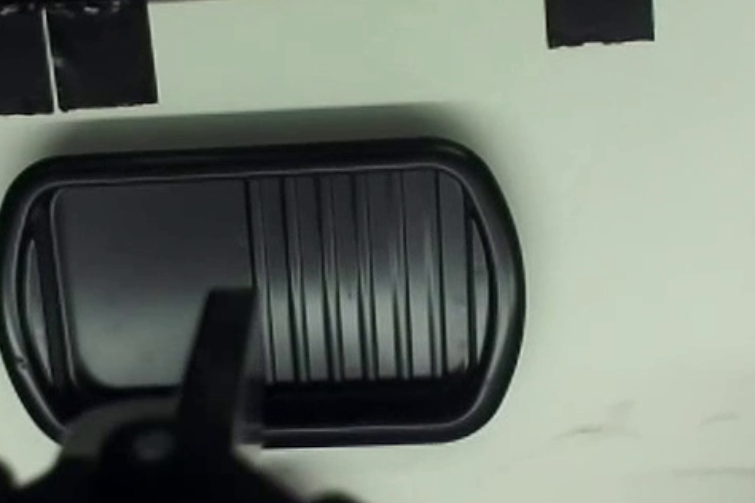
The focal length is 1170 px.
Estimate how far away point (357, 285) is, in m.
0.582
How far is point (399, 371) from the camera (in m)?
0.592
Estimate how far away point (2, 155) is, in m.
0.588
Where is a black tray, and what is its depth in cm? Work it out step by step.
Location: (153, 261)
Opposite edges: (250, 147), (265, 446)
Span in the image = √((265 − 250)² + (446 − 147)²) = 299 px
True span ≈ 15.0 cm
Distance from the camera = focal length × true span ÷ span in the image = 1170 × 15.0 ÷ 299 = 58.7 cm
